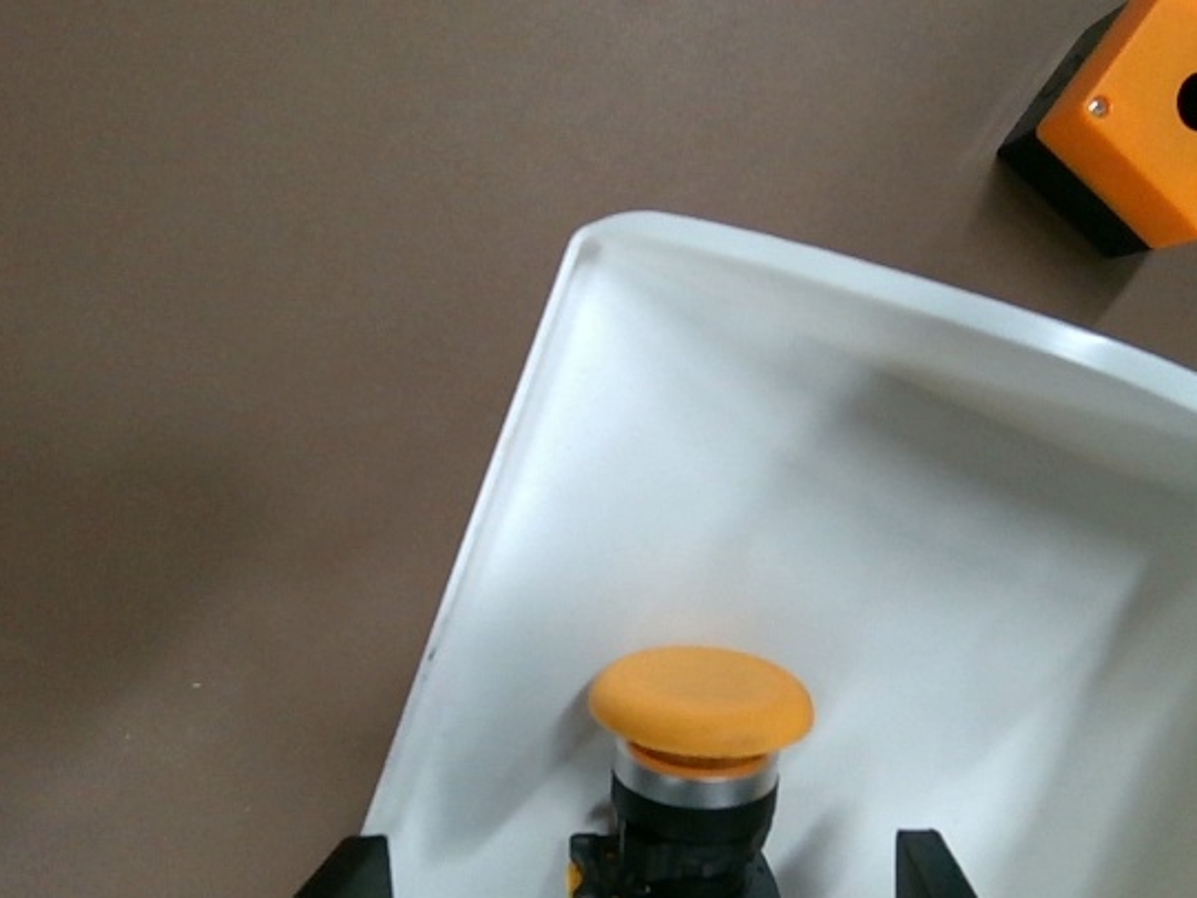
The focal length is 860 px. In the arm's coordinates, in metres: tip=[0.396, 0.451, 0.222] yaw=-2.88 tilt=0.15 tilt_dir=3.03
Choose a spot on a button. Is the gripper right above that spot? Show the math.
Button: pixel (695, 830)
Where the gripper would land: (643, 845)
Error right in the image ≈ 0.008 m
Error up in the image ≈ 0.010 m
Image right, in the arm's axes = (cos(yaw), sin(yaw)) = (cos(-2.88), sin(-2.88)) = (-0.966, -0.259)
Image up, in the arm's axes = (-sin(yaw), cos(yaw)) = (0.259, -0.966)
Move = error right × image right + error up × image up = 0.008 × (-0.966, -0.259) + 0.010 × (0.259, -0.966) = (-0.005, -0.012) m
Target = tip + move = (0.396, 0.451) + (-0.005, -0.012) = (0.391, 0.439) m
Distance to move = √((-0.005)² + (-0.012)²) = 0.013 m
Lined up (within 0.02 m)? 0.013 < 0.02, so yes
